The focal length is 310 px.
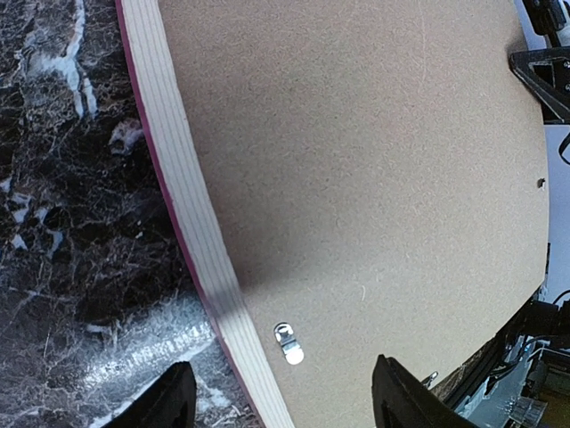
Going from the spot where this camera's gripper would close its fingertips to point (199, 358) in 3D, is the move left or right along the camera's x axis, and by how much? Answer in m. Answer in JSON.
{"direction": "left", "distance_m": 0.040}

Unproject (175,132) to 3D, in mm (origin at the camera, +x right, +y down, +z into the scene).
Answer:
(-41, -33, 116)

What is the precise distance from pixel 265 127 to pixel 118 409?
15.6 cm

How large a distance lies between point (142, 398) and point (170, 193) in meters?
0.076

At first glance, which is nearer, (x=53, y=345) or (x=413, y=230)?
(x=53, y=345)

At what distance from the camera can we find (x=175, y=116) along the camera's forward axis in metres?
0.117

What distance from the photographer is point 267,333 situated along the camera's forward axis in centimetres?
15.0

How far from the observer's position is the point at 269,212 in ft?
0.479

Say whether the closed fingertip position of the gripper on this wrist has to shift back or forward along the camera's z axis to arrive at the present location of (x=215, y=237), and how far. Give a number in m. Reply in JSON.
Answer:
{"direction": "forward", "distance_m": 0.037}

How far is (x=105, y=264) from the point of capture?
0.110m

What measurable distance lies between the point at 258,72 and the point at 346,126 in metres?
0.055

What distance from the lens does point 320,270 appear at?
0.529ft

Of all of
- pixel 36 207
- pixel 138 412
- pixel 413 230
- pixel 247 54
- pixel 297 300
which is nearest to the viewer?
pixel 138 412

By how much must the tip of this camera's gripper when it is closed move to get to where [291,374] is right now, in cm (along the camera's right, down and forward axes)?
(0.6, 3.7, 6.6)

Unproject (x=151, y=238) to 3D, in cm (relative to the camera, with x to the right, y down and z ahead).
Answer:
(-5.2, 1.0, 11.9)

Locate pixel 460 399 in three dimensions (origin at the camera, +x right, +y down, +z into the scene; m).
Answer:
(0.244, 0.245, 0.304)

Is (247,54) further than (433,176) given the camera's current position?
No

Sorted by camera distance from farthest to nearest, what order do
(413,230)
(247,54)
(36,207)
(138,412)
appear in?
1. (413,230)
2. (247,54)
3. (36,207)
4. (138,412)

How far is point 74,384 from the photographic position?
0.339 ft

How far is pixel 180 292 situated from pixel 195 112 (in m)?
0.079

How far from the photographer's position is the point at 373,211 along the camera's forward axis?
17.2cm

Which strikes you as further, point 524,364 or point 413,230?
point 524,364

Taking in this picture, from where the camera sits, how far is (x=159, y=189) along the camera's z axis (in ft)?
0.390

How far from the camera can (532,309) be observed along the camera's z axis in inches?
14.25

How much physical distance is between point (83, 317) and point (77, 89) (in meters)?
0.094

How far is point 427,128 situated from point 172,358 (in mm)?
205

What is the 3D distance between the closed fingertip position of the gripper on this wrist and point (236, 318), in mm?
49
